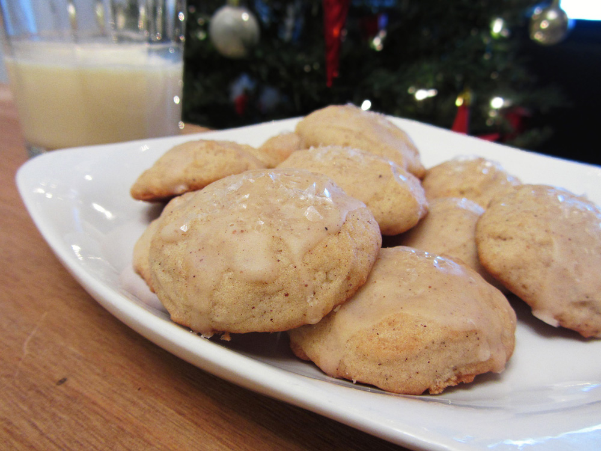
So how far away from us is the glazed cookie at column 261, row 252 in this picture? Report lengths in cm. 17.1 cm
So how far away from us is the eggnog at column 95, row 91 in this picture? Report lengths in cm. 30.9 cm
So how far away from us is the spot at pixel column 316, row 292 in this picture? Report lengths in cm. 17.2 cm
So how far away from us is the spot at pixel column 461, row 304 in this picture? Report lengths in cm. 17.8 cm
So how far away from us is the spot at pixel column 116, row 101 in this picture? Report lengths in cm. 31.6 cm
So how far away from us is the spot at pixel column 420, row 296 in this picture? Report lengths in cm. 17.9 cm
